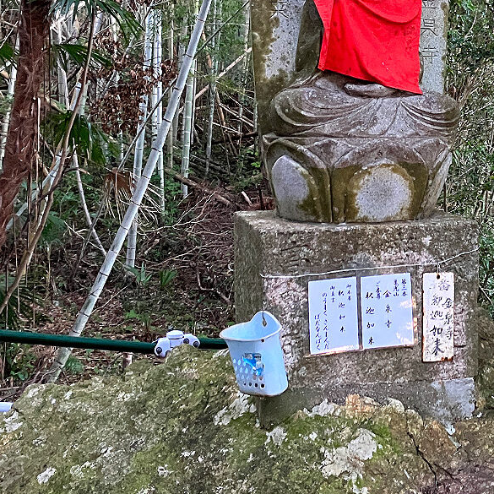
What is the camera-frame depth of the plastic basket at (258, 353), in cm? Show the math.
Opposite edges: (252, 316), (280, 394)
Physical span across the line of sight ≈ 26.5 cm
Apparent span = √((280 - 252)² + (394 - 316)²) = 83 px
Focal length ≈ 760 px
Distance from the camera = focal length · physical span / apparent span = 760 · 26.5 / 83 = 242.7 cm
